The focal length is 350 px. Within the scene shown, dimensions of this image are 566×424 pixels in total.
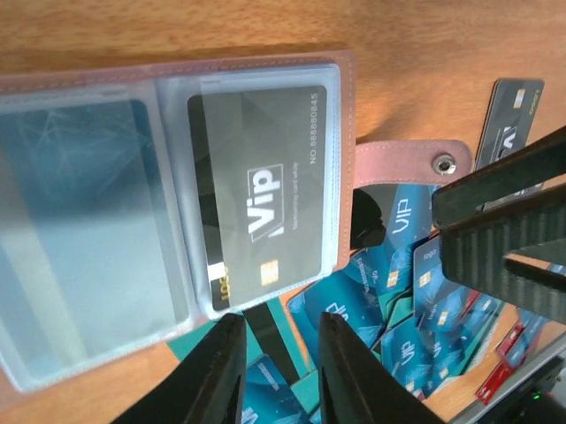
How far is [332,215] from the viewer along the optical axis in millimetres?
158

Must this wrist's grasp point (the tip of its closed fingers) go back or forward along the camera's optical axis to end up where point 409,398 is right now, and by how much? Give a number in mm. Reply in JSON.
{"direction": "back", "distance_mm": 40}

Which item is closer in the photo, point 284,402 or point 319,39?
point 319,39

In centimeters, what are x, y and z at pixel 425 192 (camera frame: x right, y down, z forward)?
(8.5, -1.0, 20.1)

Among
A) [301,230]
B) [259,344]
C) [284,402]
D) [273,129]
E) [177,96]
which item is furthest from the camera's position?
[284,402]

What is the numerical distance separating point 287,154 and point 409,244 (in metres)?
0.119

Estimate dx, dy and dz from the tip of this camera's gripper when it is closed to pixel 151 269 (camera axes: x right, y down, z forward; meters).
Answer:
(-0.045, -0.013, 0.025)

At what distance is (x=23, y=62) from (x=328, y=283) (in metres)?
0.156

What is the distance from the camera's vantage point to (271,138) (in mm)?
126

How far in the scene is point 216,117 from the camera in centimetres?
11.3

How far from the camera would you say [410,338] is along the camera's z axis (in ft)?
0.801

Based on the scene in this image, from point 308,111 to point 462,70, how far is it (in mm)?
107

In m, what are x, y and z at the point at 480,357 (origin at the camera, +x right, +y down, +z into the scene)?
(0.205, 0.151, 0.350)

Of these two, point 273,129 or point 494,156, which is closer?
point 273,129

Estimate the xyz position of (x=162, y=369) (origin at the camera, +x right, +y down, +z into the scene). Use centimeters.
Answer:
(-5.2, 7.1, 15.3)

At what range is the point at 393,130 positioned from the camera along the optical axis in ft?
0.561

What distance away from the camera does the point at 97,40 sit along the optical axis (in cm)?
9.8

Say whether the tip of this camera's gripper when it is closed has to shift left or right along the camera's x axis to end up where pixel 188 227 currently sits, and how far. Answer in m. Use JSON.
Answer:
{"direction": "left", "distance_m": 0.033}

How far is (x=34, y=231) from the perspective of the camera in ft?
0.323

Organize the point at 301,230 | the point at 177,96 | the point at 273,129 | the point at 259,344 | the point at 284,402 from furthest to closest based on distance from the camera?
the point at 284,402, the point at 259,344, the point at 301,230, the point at 273,129, the point at 177,96

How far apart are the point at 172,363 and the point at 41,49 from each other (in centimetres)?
12.9

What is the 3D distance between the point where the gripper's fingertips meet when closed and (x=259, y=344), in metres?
0.091

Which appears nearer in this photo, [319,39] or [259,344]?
[319,39]

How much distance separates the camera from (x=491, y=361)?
37.9 cm

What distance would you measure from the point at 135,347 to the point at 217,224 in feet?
0.185

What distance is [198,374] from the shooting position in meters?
0.062

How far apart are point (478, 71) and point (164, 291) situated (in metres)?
0.195
